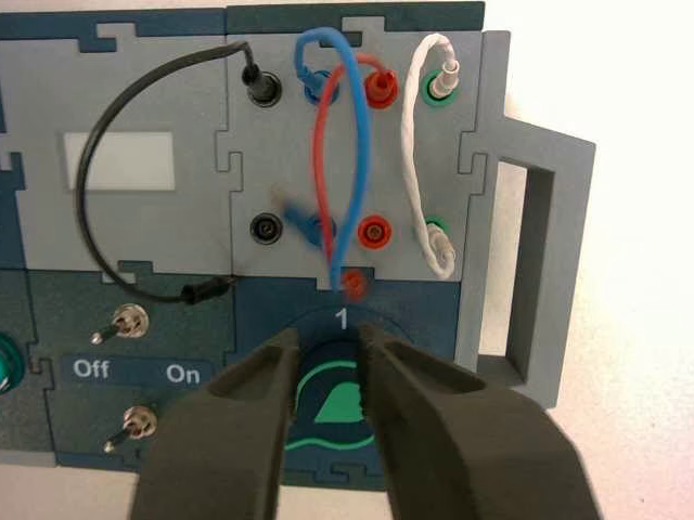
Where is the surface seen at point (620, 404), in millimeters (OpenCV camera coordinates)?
(173, 93, 310)

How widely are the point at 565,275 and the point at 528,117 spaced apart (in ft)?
0.369

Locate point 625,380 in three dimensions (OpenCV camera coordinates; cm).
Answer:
(17.4, 7.6, 30.6)

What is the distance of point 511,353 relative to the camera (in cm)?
22.5

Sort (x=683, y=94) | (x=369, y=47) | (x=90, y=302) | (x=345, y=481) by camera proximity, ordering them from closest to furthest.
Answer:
(x=369, y=47) < (x=90, y=302) < (x=345, y=481) < (x=683, y=94)

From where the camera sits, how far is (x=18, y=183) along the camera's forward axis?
0.190 meters

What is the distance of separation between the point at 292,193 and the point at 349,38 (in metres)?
0.063

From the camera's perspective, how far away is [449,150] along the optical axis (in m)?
0.187

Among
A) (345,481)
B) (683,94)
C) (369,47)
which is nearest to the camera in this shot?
(369,47)

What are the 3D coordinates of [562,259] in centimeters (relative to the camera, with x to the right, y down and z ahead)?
(8.7, 0.0, 19.8)

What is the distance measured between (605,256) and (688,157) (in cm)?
6.7

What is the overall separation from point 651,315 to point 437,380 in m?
0.266

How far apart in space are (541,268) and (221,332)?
0.461 ft

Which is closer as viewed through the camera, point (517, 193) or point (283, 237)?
point (283, 237)

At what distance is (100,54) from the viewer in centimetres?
17.7

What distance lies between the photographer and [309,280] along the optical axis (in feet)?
0.656

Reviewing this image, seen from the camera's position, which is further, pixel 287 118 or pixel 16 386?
pixel 16 386

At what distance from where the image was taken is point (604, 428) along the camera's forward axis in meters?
0.313

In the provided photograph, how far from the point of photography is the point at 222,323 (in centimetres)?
20.5

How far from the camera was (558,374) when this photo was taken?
0.210m

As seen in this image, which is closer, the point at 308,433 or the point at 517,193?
the point at 308,433

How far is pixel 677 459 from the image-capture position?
31.8 centimetres

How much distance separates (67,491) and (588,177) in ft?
1.310
